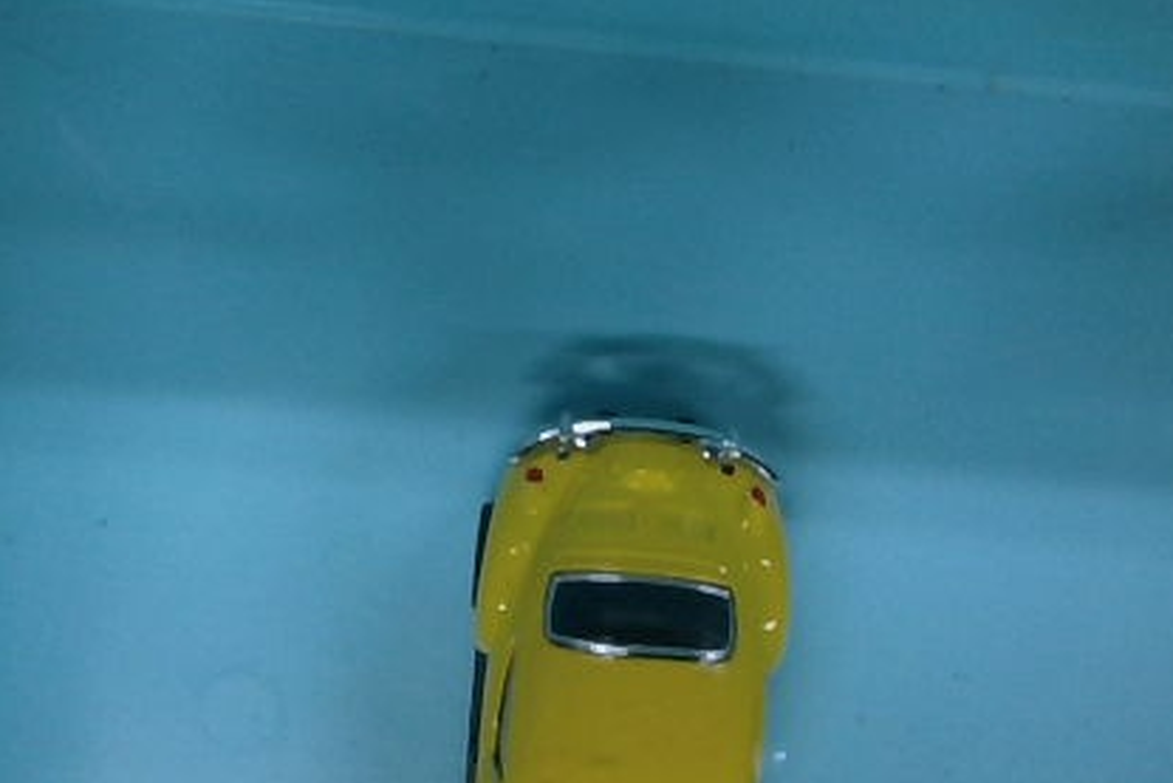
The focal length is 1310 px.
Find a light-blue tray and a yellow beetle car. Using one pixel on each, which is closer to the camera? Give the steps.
Light-blue tray: pixel (145, 595), depth: about 21.5 cm
Yellow beetle car: pixel (620, 778), depth: about 18.1 cm
Depths: 18.1 < 21.5
Closer: yellow beetle car
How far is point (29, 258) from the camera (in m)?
0.204
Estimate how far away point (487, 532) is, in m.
0.196
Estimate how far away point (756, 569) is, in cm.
18.6
